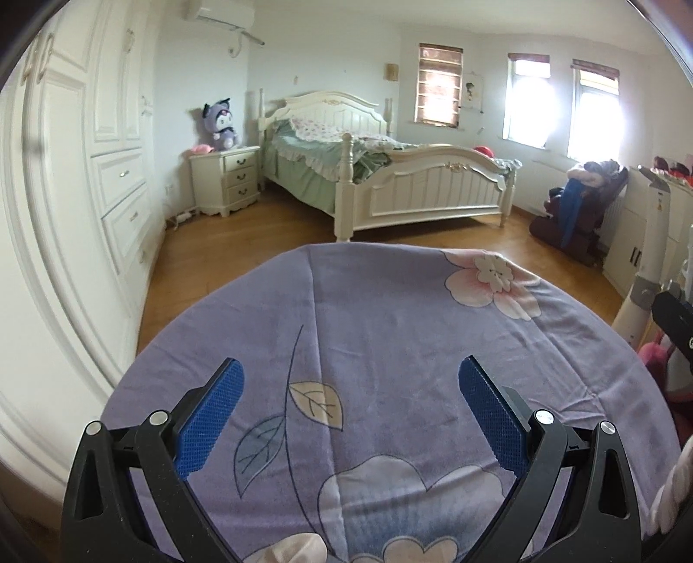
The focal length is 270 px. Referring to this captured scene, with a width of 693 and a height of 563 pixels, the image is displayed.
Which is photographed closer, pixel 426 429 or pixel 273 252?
pixel 426 429

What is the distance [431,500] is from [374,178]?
58.54 inches

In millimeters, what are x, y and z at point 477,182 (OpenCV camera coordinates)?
(1014, -837, 1824)

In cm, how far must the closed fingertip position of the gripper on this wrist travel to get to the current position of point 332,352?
8.2

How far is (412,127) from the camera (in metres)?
3.31

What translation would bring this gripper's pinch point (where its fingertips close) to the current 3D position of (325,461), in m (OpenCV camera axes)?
(-0.014, 0.066, 0.003)

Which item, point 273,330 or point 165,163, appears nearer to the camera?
point 273,330

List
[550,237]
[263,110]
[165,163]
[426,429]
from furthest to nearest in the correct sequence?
[263,110] → [550,237] → [165,163] → [426,429]

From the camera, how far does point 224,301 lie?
0.798 feet

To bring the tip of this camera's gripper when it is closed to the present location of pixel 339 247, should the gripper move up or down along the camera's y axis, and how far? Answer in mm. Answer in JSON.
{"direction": "up", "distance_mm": 85}

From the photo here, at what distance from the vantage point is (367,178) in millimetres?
1380

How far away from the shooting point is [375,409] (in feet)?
0.55

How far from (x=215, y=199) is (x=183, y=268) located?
3.329 ft

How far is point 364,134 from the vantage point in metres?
3.03

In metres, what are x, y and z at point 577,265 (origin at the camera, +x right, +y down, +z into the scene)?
(1.949, -0.196, 1.659)

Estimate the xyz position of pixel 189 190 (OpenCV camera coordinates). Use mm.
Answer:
(-1500, -930, 2091)

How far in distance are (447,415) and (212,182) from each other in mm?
2487

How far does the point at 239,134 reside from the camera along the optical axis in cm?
244.6

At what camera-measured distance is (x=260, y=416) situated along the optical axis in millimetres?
156

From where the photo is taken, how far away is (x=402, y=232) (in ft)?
6.08

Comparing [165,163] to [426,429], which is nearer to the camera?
[426,429]

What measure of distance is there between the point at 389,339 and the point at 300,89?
3.43m

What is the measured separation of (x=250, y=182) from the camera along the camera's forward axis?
2.37 meters

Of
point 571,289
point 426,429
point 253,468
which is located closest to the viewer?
point 253,468

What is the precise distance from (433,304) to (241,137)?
3091mm

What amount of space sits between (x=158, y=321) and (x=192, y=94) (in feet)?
7.07

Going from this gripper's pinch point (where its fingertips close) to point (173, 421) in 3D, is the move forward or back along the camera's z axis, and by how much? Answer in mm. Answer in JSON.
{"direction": "back", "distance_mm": 70}
